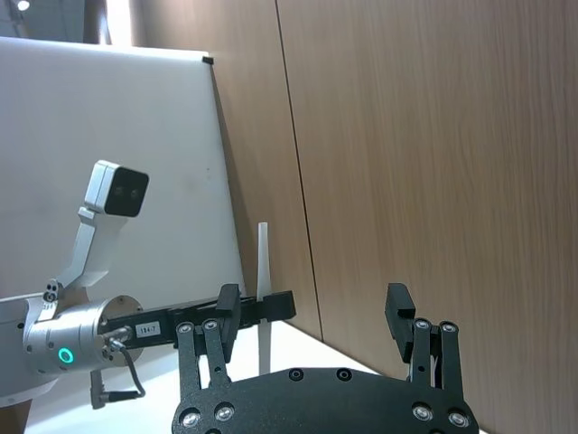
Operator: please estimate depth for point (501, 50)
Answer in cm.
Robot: 33.5
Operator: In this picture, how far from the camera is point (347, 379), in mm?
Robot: 119
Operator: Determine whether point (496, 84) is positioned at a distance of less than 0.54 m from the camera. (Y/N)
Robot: Y
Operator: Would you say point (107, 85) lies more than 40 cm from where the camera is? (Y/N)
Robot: Y
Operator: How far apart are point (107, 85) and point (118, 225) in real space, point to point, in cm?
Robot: 62.5
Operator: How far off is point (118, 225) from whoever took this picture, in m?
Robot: 0.307
